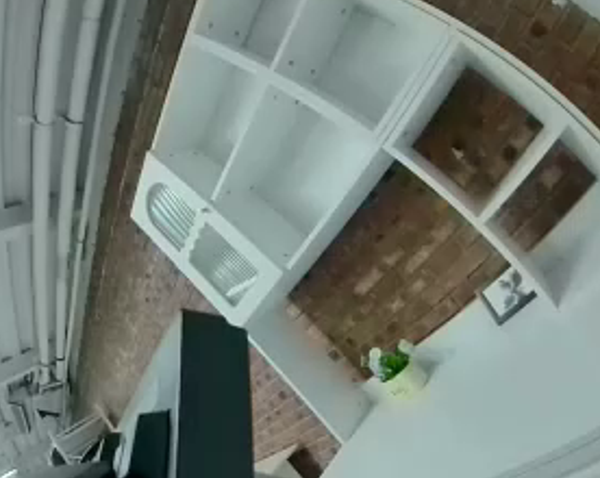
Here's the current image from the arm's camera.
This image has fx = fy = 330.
- How far from the camera would you say point (431, 457) is?
A) 0.59 m B) 0.98 m
- A) 0.59 m
- Could you estimate how far point (298, 220) is from the camera?
A) 0.64 m B) 3.98 m C) 1.18 m D) 2.16 m
- C) 1.18 m
- Tell me whether point (298, 285) is closer to the camera than point (3, 331).
A) No B) Yes
- B) Yes
- How much distance separates the camera from point (148, 350)?
A) 1.16 m B) 1.98 m C) 3.39 m D) 5.80 m
- B) 1.98 m
- Is the separation between point (438, 381) and the camera under 2 m?
A) No B) Yes
- B) Yes
- distance camera point (446, 277)
A) 1.06 m B) 0.63 m
- A) 1.06 m
- Can you measure point (298, 285) to point (298, 220)?
A) 0.59 m B) 0.28 m
- B) 0.28 m
